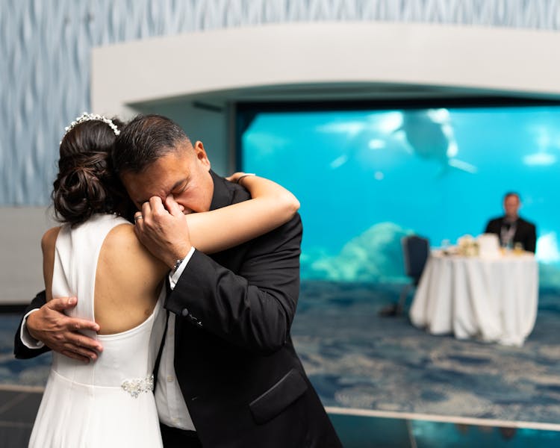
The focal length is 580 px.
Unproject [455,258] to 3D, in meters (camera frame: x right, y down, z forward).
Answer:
(1.79, 0.35, 5.91)

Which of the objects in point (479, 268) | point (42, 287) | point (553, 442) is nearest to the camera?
point (553, 442)

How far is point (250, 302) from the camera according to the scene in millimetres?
1146

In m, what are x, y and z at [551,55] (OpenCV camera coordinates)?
(2.88, -1.79, 6.17)

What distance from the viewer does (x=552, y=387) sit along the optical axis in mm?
4441

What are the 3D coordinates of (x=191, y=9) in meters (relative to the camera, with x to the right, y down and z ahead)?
(-0.99, -2.41, 6.54)

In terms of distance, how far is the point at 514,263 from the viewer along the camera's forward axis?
581 centimetres

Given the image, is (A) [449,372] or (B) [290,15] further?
(B) [290,15]

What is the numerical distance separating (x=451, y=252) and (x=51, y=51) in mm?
5157

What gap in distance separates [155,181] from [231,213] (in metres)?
0.18

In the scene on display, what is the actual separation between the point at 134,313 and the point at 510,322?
530cm

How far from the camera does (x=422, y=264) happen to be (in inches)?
273

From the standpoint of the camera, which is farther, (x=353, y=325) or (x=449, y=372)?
(x=353, y=325)

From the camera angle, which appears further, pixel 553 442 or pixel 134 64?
pixel 134 64

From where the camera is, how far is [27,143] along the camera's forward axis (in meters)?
6.97

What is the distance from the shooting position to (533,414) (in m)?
3.86

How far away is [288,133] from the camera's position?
35.4 feet

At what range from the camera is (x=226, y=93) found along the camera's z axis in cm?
683

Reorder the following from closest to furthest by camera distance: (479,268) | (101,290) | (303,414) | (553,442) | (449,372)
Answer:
(101,290) < (303,414) < (553,442) < (449,372) < (479,268)

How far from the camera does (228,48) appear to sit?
21.2ft

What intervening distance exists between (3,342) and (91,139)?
200 inches

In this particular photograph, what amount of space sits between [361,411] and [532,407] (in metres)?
1.20

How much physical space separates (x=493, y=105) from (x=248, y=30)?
5449 mm
